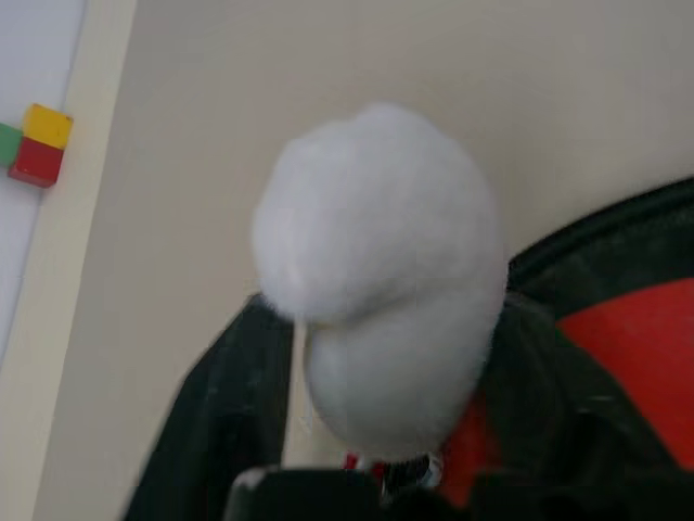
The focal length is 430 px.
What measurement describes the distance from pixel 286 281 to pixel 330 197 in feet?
0.049

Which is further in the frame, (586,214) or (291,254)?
(586,214)

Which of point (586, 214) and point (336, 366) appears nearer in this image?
point (336, 366)

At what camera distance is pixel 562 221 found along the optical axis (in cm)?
11.0

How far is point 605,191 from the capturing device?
10.6 cm

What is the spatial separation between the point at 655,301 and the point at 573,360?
0.035 metres

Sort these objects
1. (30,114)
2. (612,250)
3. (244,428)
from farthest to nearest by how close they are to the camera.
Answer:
(30,114), (612,250), (244,428)

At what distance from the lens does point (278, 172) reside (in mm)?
76

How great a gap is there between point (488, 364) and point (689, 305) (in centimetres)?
4.5

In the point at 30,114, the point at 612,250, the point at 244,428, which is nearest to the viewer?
the point at 244,428

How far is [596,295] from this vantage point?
98 mm

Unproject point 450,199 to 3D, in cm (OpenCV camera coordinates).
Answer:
(1.8, -1.1, 7.3)

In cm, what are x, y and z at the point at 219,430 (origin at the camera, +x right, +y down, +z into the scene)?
(-1.9, 2.5, 6.3)

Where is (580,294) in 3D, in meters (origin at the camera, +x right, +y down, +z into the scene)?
(0.055, 0.008, 0.099)

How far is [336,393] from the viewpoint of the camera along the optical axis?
0.250 feet

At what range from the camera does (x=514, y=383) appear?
0.075m

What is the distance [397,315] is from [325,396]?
2.1 centimetres

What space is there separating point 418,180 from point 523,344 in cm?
3.4

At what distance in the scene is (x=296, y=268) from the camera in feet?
0.215

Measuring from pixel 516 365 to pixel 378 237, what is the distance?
0.035m

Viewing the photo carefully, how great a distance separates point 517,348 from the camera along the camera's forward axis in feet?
0.248

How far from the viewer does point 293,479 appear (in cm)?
5.7

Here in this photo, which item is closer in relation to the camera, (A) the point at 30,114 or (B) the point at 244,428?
(B) the point at 244,428
